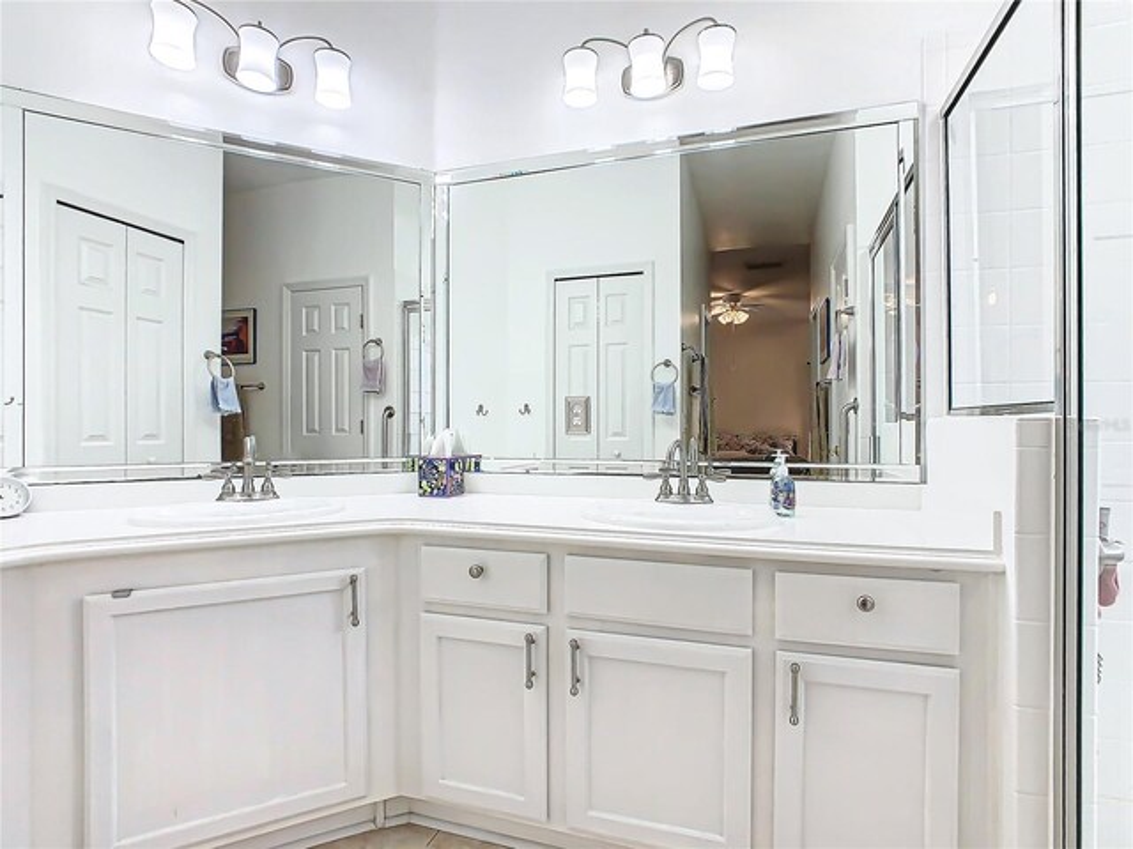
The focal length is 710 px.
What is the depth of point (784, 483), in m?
1.785
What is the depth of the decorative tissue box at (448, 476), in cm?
217.4
